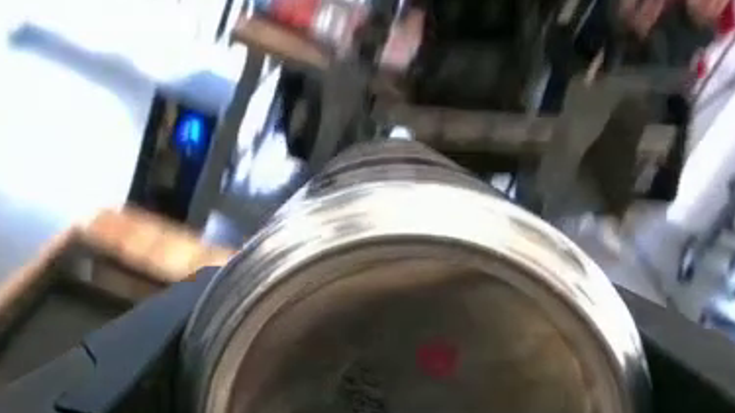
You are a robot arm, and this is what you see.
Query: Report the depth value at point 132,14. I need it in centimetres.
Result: 419.5 cm.
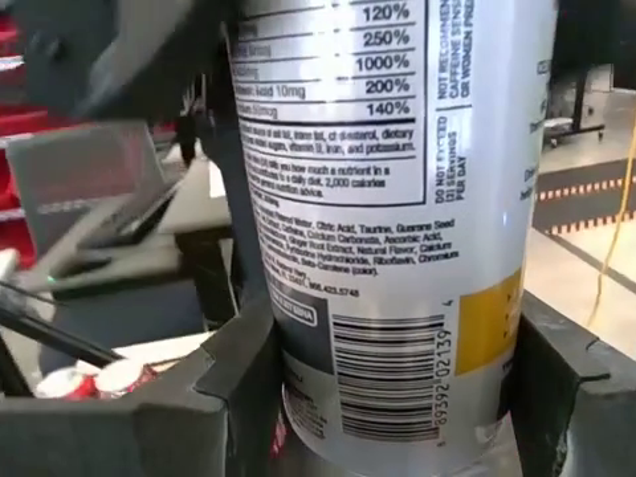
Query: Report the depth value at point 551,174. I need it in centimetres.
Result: 377.7 cm.
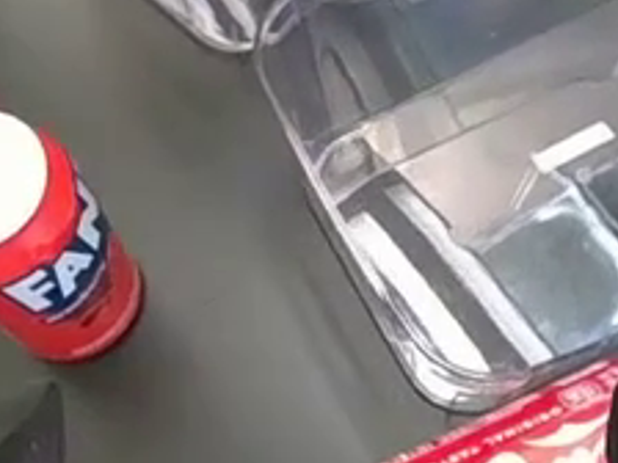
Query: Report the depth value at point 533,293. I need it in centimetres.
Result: 40.4 cm.
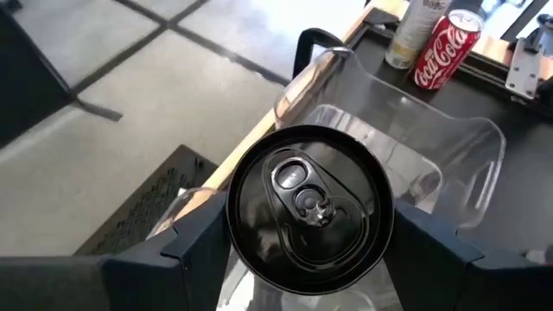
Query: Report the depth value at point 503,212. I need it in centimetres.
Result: 40.1 cm.
